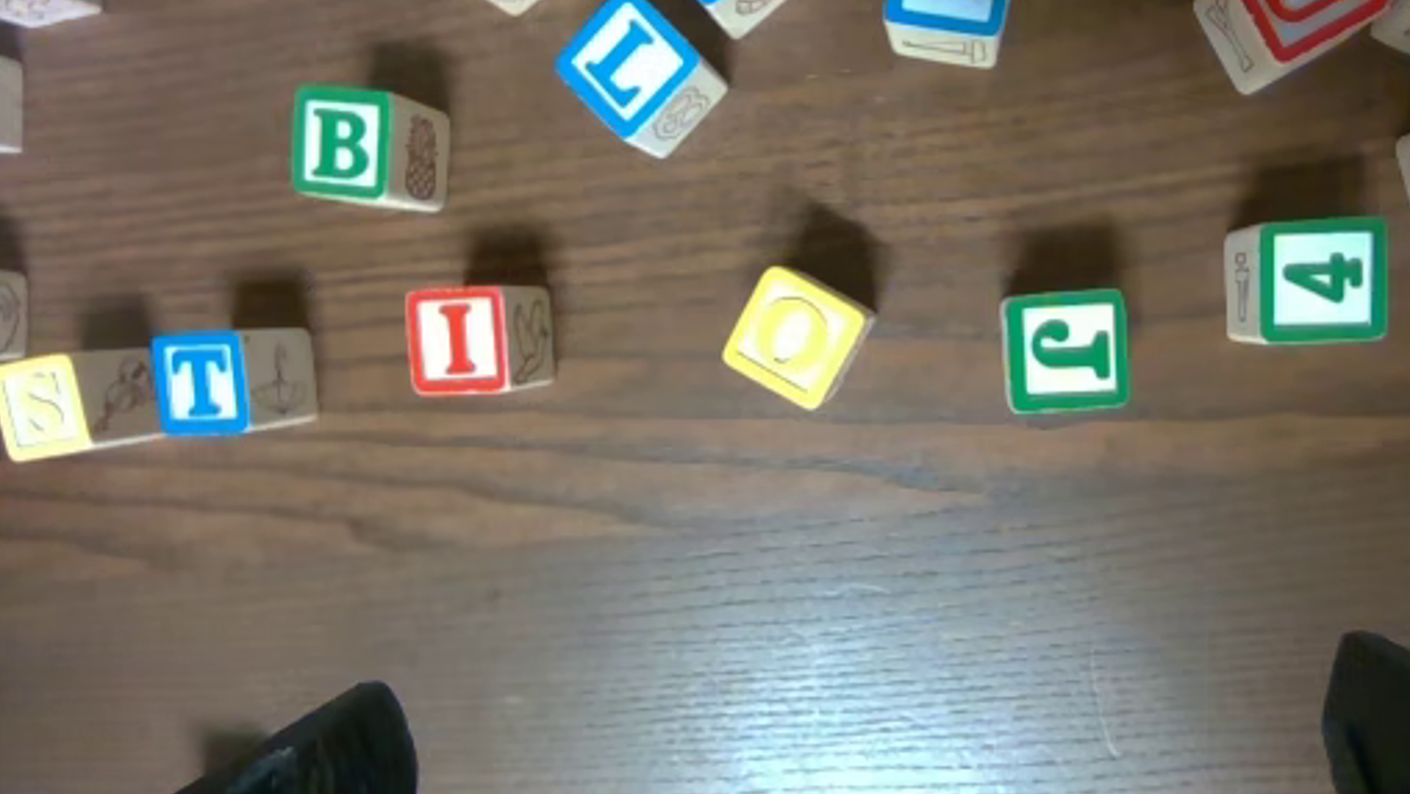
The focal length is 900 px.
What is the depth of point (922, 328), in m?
0.265
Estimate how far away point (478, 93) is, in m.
0.276
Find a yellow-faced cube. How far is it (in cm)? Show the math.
Position in the image: (803, 326)
Edge pixels: (744, 311), (848, 363)
Size in the image = √((848 - 744)² + (363 - 311)²) = 116 px
Physical size ≈ 3.1 cm
Depth = focal length · physical size / size in the image = 900 · 3.1 / 116 = 24.1 cm
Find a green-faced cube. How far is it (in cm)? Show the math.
Position in the image: (1308, 279)
Edge pixels: (1304, 223), (1310, 343)
Size in the image = √((1310 - 1304)² + (343 - 223)²) = 120 px
Physical size ≈ 2.9 cm
Depth = focal length · physical size / size in the image = 900 · 2.9 / 120 = 21.8 cm
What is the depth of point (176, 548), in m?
0.308
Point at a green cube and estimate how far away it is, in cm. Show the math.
Position in the image: (370, 140)
Edge pixels: (366, 203), (375, 93)
Size in the image = √((375 - 366)² + (203 - 93)²) = 110 px
Physical size ≈ 3.1 cm
Depth = focal length · physical size / size in the image = 900 · 3.1 / 110 = 25.4 cm
